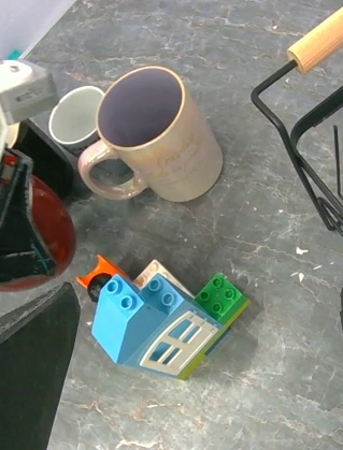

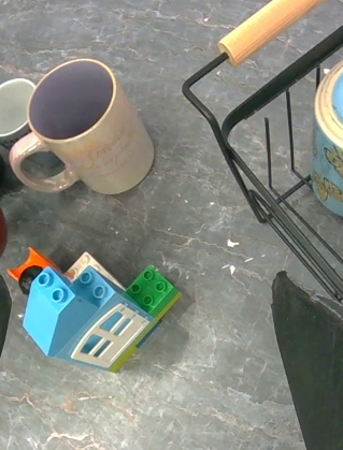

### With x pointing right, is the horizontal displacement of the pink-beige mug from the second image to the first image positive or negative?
positive

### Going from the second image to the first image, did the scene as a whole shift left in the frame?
no

